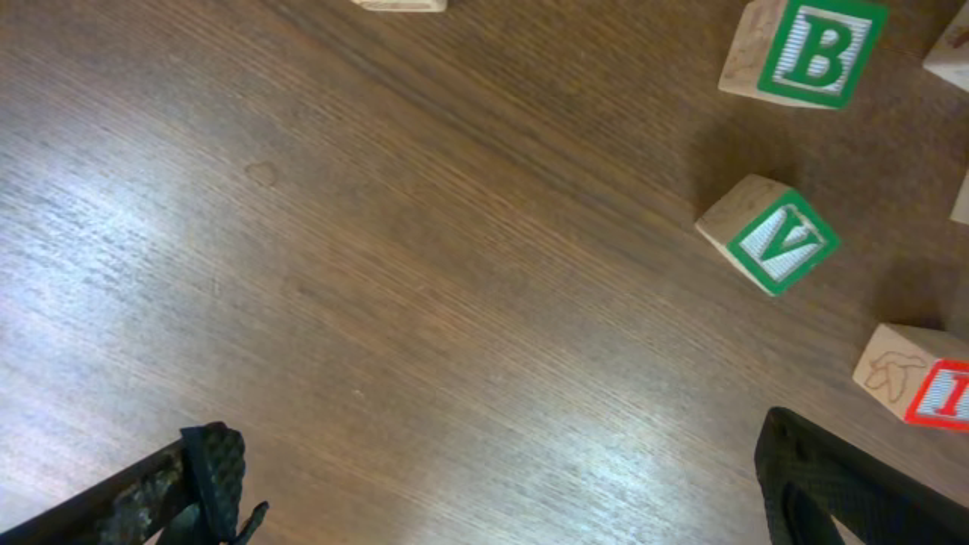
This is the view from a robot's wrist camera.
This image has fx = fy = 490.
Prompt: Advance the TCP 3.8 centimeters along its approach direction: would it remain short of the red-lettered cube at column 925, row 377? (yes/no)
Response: yes

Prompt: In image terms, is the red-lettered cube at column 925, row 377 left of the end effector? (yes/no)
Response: no

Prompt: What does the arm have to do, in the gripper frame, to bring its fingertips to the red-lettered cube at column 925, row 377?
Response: 17.2 centimeters to the right; 4.8 centimeters down; 8.2 centimeters forward

